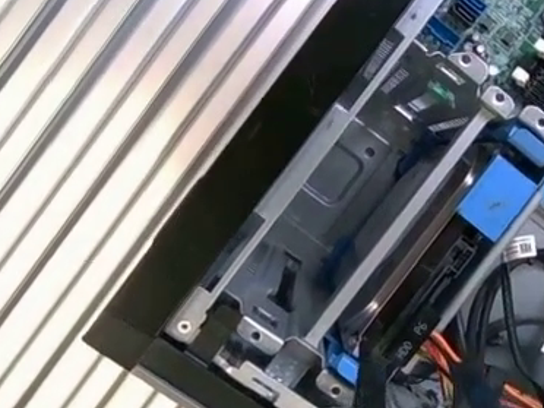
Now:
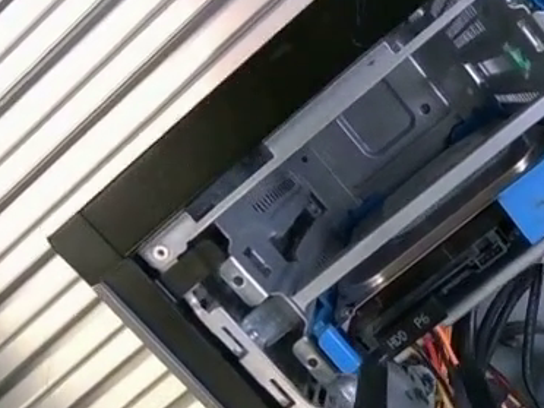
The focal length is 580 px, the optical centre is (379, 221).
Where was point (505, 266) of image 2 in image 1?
[476, 268]
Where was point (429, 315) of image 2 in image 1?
[425, 322]
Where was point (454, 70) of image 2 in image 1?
[387, 114]
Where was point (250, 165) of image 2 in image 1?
[246, 234]
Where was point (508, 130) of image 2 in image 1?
[451, 154]
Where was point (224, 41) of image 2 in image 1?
[174, 133]
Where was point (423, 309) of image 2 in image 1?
[419, 318]
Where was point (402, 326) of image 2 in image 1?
[406, 338]
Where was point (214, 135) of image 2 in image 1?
[211, 214]
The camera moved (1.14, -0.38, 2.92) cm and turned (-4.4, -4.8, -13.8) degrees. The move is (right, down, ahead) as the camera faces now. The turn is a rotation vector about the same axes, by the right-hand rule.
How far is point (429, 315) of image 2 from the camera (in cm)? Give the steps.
Same point in image 1: (425, 322)
Lens distortion: small
Corrected for the turn = (425, 322) rotated by (4.4, 4.8, 13.8) degrees = (453, 291)
Disparity in x = 453 - 429 = 24 px
Pixels from centre = 453 - 379 = 74 px
Depth = (focal length * move right - pixels from centre * move ahead) / disparity = (580 * 1.14 - 74 * 2.92) / 24 = (661.2 - 216.08) / 24 = 445.12 / 24 = 18.5 cm
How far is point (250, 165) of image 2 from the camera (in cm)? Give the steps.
Same point in image 1: (246, 234)
Lens distortion: small
Corrected for the turn = (246, 234) rotated by (4.4, 4.8, 13.8) degrees = (302, 164)
Disparity in x = 302 - 250 = 52 px
Pixels from centre = 302 - 379 = -77 px
Depth = (focal length * move right - pixels from centre * move ahead) / disparity = (580 * 1.14 - (-77) * 2.92) / 52 = (661.2 - (-224.84)) / 52 = 886.04 / 52 = 17.0 cm
